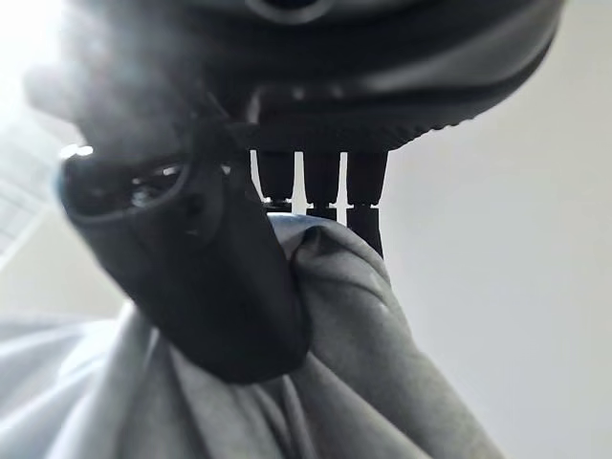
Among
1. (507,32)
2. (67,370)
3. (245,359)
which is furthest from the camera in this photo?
(67,370)

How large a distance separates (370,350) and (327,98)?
0.192ft

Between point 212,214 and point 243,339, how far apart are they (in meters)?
0.030

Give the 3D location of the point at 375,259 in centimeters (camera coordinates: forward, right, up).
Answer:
(8.8, 2.1, -0.6)

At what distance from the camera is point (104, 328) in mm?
123

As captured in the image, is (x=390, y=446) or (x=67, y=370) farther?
(x=67, y=370)

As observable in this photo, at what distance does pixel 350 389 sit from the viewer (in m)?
0.069

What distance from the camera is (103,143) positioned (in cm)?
4.7

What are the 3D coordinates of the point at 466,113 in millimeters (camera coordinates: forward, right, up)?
(60, 34, 26)

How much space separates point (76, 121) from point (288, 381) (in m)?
0.066

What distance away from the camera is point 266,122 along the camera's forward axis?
0.197 ft

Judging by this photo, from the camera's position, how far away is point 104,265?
2.07 inches

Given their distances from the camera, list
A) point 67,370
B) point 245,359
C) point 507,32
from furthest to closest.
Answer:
1. point 67,370
2. point 245,359
3. point 507,32

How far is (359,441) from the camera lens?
0.062 meters

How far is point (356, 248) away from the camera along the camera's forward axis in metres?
0.084

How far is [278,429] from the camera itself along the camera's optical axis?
0.066 meters

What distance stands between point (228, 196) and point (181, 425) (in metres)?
0.048

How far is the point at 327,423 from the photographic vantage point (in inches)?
2.52

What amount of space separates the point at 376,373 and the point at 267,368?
0.087 ft

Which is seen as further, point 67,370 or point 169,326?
point 67,370

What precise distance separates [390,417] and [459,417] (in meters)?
0.016

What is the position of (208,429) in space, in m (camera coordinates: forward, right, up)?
(0.061, -0.020, -0.040)

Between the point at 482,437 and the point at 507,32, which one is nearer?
the point at 507,32
